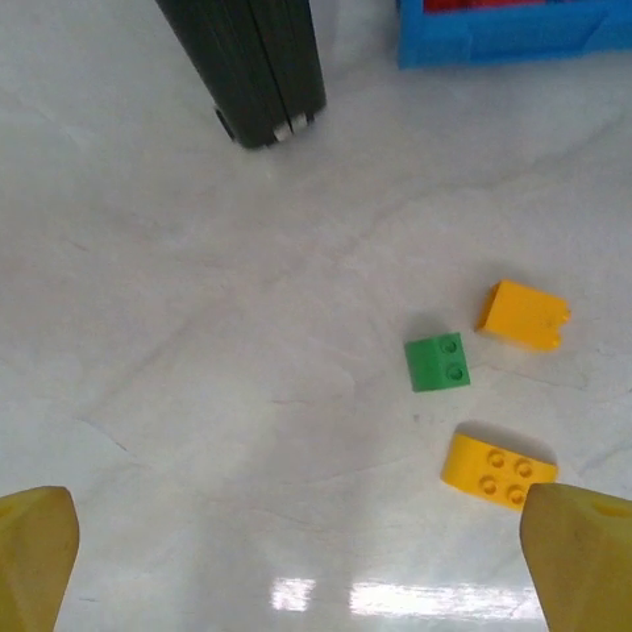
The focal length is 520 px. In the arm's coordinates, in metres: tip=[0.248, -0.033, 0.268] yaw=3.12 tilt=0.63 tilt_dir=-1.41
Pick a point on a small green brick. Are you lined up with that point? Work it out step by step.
Small green brick: at (436, 361)
Going straight down, the gripper lands at: (345, 431)
Error right in the image ≈ 0.056 m
Error up in the image ≈ 0.042 m
Image right, in the arm's axes = (cos(yaw), sin(yaw)) = (cos(3.12), sin(3.12)) = (-1.000, 0.022)
Image up, in the arm's axes = (-sin(yaw), cos(yaw)) = (-0.022, -1.000)
Move = error right · image right + error up · image up = 0.056 · (-1.000, 0.022) + 0.042 · (-0.022, -1.000) = (-0.057, -0.041) m
Target = tip + move = (0.248, -0.033) + (-0.057, -0.041) = (0.191, -0.074) m
Length of the move = √((-0.057)² + (-0.041)²) = 0.070 m
Lined up (within 0.02 m)? 0.070 ≥ 0.02, so no
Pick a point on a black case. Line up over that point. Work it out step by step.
Black case: at (252, 49)
Going straight down, the gripper lands at: (345, 431)
Error right in the image ≈ -0.035 m
Error up in the image ≈ 0.188 m
Image right, in the arm's axes = (cos(yaw), sin(yaw)) = (cos(3.12), sin(3.12)) = (-1.000, 0.022)
Image up, in the arm's axes = (-sin(yaw), cos(yaw)) = (-0.022, -1.000)
Move = error right · image right + error up · image up = -0.035 · (-1.000, 0.022) + 0.188 · (-0.022, -1.000) = (0.031, -0.189) m
Target = tip + move = (0.248, -0.033) + (0.031, -0.189) = (0.279, -0.222) m
Length of the move = √(0.031² + (-0.189)²) = 0.192 m
Lined up to begin with (within 0.02 m)? 0.192 ≥ 0.02, so no
